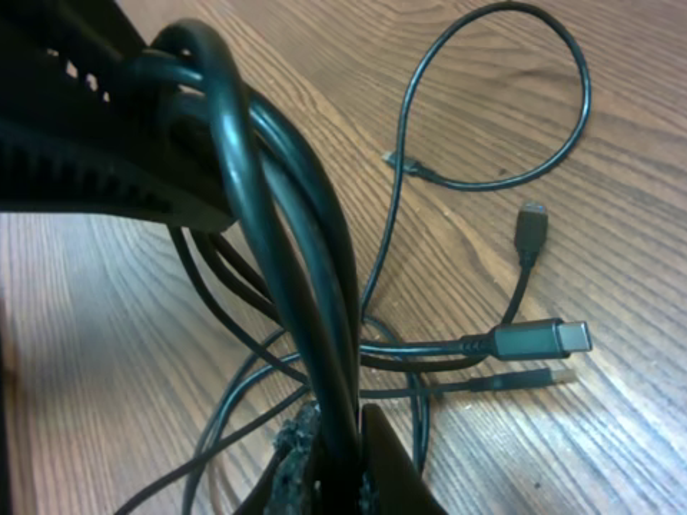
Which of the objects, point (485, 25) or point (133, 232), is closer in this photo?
point (485, 25)

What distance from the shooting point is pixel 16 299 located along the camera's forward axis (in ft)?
1.449

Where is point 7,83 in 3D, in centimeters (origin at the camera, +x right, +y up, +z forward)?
(-5.9, 3.1, 8.2)

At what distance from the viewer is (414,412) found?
24.1 cm

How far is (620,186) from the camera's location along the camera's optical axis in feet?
0.826

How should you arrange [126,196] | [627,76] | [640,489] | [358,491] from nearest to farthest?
[358,491] → [126,196] → [640,489] → [627,76]

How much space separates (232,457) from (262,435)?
2.3cm

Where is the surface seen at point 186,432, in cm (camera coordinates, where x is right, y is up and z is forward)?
(-10.0, -11.2, 29.9)

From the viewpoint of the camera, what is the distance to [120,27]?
0.100m

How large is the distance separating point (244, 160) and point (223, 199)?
6.4cm

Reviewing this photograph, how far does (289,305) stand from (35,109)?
63 mm

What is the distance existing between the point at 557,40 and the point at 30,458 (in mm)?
482

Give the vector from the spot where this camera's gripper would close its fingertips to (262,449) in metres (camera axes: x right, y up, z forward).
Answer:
(-0.049, -0.079, 0.178)

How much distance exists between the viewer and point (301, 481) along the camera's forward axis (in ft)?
0.205

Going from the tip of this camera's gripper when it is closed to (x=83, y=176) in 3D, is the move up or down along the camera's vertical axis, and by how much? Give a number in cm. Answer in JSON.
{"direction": "up", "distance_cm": 5.4}

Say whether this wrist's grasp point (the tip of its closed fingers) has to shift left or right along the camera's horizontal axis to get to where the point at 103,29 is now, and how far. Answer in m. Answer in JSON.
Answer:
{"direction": "left", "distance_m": 0.051}

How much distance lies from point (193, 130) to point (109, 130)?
0.82 inches

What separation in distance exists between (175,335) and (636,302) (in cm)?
29.1

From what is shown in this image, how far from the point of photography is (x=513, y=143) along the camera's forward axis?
0.959ft

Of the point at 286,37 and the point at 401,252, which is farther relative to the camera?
the point at 286,37

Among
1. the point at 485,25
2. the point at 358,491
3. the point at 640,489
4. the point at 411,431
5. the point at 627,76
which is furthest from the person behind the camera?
the point at 485,25

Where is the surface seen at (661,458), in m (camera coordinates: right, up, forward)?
(0.136, -0.086, 0.195)

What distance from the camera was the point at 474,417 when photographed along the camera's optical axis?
23.3 cm

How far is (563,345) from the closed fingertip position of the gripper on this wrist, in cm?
6.6

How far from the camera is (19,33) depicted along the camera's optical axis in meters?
0.084

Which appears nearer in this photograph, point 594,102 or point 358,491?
point 358,491

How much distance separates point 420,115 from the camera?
1.098ft
